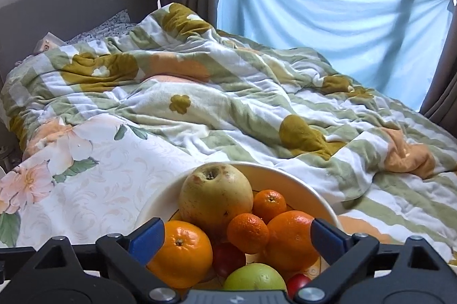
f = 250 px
closest between the cream bowl located at x=300, y=183 and the green apple located at x=254, y=278: The green apple
closest between the grey headboard located at x=61, y=16 and the small mandarin located at x=248, y=233: The small mandarin
viewer distance to the big yellow-green apple located at x=215, y=195: 8.4 inches
the small mandarin located at x=248, y=233 est. width: 1.4 inches
